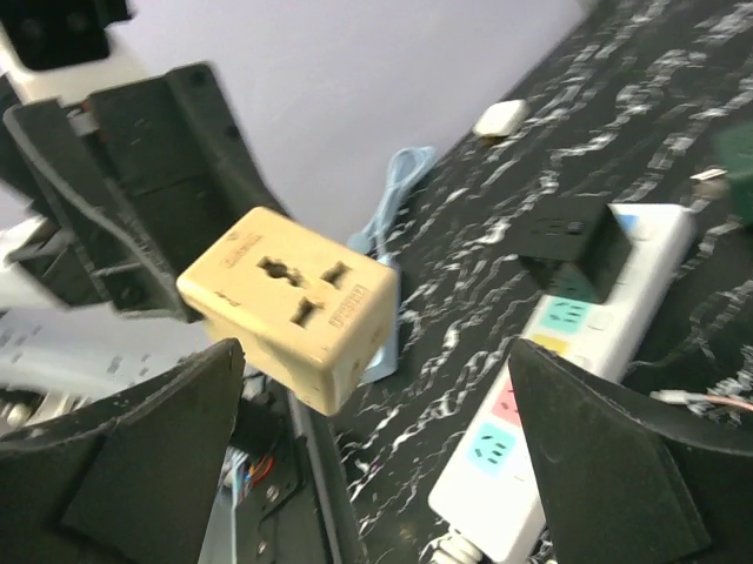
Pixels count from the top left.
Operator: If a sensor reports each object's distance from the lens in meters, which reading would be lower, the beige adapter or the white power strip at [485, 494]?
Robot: the beige adapter
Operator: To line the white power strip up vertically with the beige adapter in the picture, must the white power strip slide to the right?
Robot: no
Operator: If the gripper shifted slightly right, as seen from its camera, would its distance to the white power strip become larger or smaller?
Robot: smaller
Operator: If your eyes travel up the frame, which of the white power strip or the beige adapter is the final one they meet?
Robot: the beige adapter
